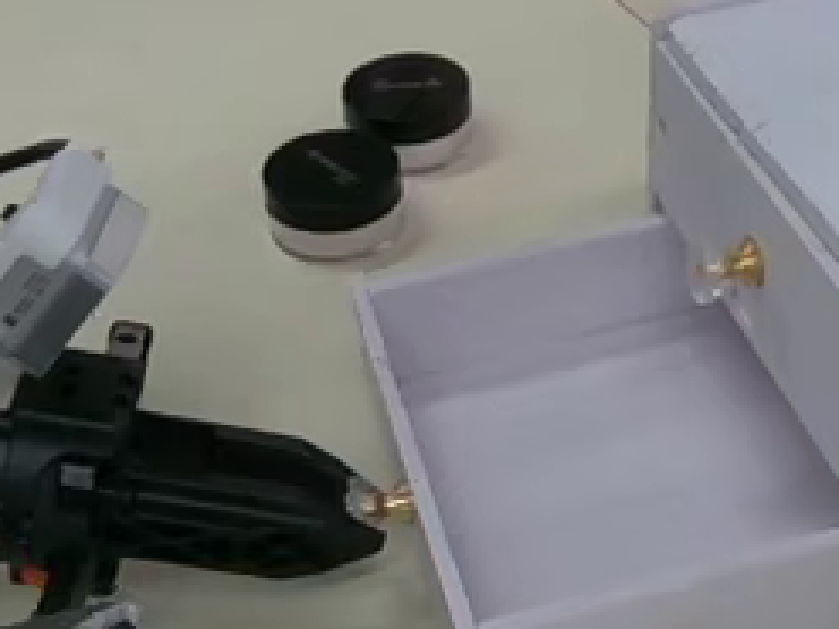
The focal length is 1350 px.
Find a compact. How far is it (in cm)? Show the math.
Pixel: (331, 188)
Opposite edges: (266, 203), (401, 188)
Size in the image = sqrt((401 - 266)**2 + (203 - 188)**2) = 136 px
Physical size ~ 4.9 cm
Depth = focal length * physical size / size in the image = 1350 * 4.9 / 136 = 48.6 cm
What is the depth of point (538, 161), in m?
0.54
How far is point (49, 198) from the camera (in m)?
0.33
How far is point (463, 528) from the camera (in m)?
0.40
